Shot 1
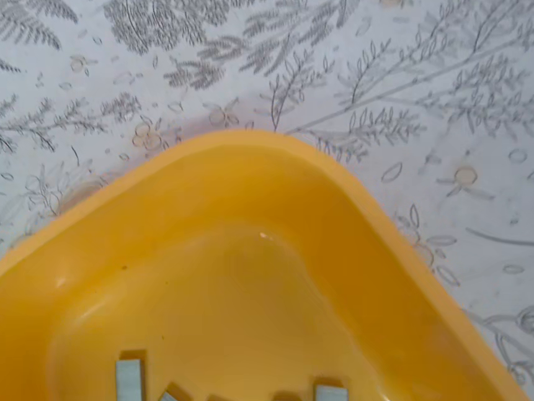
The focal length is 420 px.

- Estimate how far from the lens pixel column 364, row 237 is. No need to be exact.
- 15 centimetres
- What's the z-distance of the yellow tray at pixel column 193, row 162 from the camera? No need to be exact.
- 16 centimetres
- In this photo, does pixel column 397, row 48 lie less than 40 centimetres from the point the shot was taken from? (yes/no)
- yes
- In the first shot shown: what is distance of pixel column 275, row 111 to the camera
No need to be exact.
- 23 centimetres
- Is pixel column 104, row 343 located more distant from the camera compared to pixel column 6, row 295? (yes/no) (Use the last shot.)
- yes
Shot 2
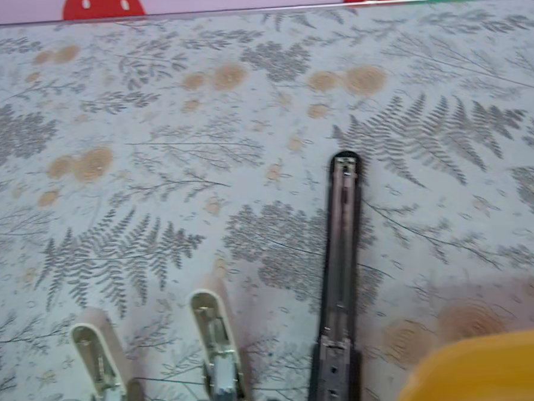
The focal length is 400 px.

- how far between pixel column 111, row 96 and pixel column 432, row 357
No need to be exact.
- 42 centimetres
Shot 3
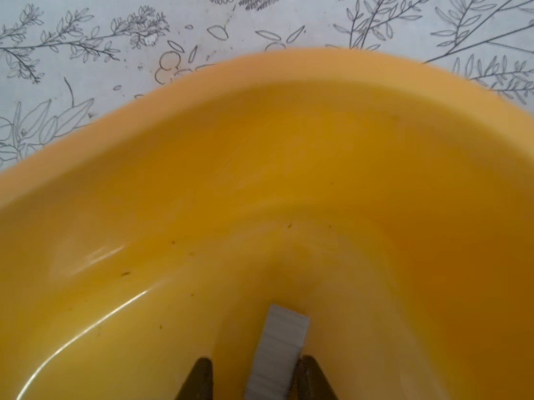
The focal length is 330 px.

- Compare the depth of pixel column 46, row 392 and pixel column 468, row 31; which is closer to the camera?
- pixel column 46, row 392
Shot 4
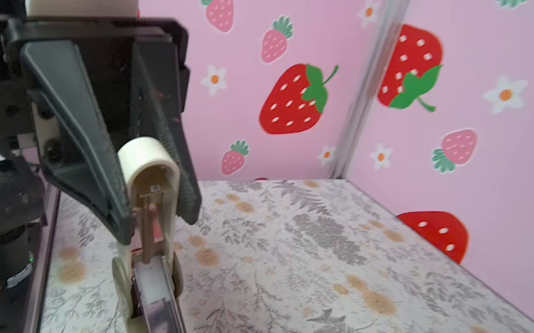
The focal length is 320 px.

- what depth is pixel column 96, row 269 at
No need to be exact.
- 41 centimetres
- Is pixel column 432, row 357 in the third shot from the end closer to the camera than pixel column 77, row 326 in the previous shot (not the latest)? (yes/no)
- no
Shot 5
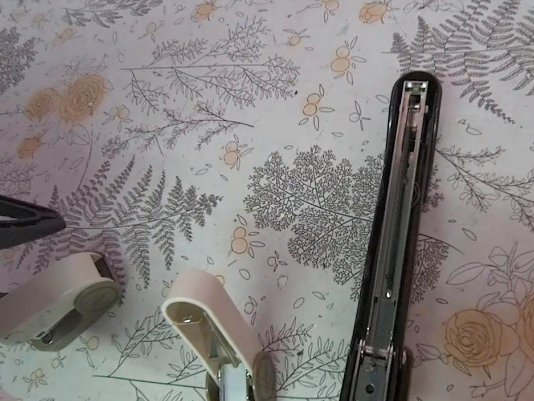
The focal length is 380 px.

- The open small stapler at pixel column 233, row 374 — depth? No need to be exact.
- 19 centimetres
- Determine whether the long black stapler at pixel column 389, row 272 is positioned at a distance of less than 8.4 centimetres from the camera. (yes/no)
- no
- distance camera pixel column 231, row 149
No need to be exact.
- 27 centimetres
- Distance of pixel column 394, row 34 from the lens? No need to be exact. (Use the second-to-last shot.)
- 85 centimetres
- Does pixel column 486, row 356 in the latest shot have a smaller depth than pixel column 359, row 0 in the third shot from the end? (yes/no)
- no
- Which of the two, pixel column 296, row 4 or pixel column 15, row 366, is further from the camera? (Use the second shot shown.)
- pixel column 296, row 4
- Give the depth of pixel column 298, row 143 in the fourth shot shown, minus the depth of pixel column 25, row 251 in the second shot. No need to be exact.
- 53 centimetres
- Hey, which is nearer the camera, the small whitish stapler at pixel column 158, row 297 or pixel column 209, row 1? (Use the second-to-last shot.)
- the small whitish stapler at pixel column 158, row 297
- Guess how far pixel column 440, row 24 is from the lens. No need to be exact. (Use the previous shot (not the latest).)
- 78 centimetres
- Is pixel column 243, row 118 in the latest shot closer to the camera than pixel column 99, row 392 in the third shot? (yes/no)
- no
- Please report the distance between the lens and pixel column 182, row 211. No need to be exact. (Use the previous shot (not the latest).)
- 12 centimetres
